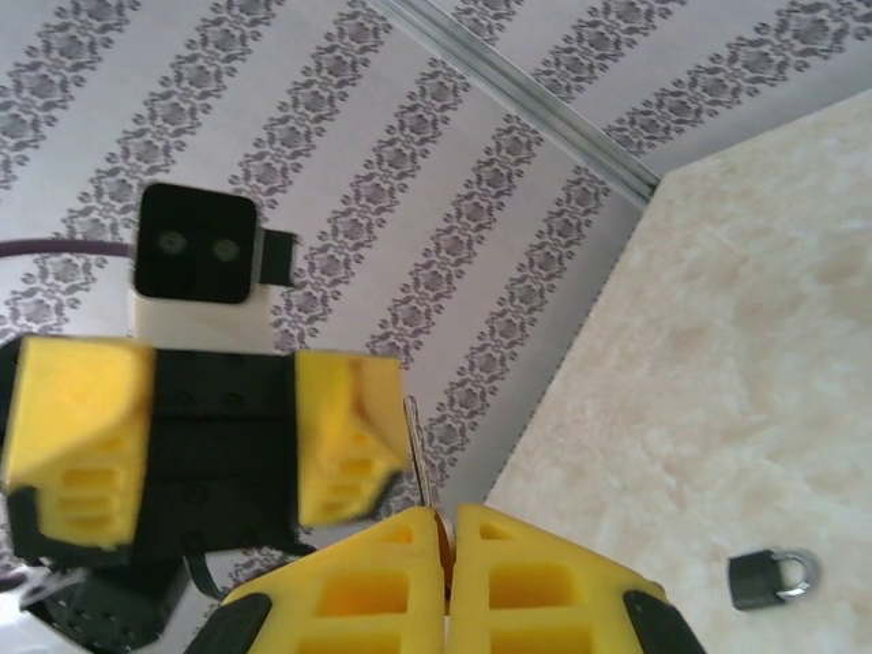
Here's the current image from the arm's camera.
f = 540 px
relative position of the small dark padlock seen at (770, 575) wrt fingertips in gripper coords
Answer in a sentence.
That's 20.2 cm to the right, 19.9 cm down and 15.5 cm forward.
